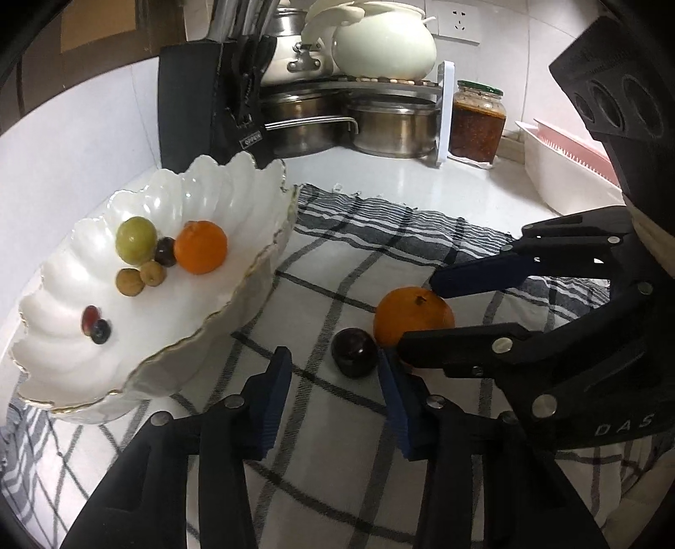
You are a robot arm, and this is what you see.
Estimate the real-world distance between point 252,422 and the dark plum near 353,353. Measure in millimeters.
70 mm
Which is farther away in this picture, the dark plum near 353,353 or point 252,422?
the dark plum near 353,353
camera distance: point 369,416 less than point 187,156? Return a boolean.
true
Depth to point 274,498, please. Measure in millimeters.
95 mm
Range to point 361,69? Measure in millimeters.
264 mm
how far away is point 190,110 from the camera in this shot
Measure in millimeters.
205 mm
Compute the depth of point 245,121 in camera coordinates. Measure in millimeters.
252 mm
